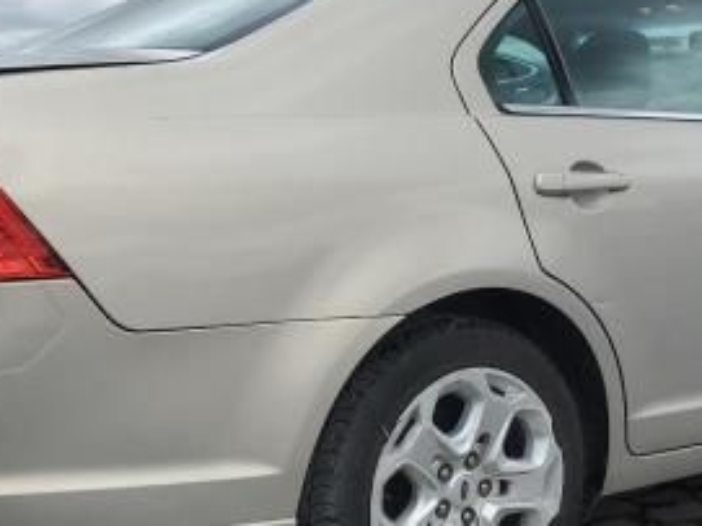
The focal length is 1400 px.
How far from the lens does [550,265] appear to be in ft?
9.48

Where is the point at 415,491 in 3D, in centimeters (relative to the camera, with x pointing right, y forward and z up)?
(13, 280, -46)

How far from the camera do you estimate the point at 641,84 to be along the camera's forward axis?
326cm

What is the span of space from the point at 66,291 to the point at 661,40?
5.54 ft

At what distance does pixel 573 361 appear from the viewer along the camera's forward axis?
10.0 feet

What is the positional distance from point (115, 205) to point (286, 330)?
14.9 inches

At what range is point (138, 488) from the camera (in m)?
2.46

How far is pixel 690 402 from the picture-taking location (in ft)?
10.6

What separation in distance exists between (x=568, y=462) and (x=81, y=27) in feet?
5.32

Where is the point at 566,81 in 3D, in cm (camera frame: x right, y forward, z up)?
(48, 311, 40)

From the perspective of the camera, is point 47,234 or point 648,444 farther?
point 648,444

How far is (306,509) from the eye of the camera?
2642 millimetres

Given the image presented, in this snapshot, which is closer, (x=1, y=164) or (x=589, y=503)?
(x=1, y=164)

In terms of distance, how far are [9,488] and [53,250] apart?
413mm

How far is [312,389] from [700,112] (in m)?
1.32

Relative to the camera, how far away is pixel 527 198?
2.88 metres

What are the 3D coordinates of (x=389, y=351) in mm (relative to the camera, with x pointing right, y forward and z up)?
(76, 2714, -172)

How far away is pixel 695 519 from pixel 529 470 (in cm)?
110

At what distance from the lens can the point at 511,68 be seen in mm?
3008

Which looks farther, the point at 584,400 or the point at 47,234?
the point at 584,400

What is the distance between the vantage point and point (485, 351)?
9.26 ft
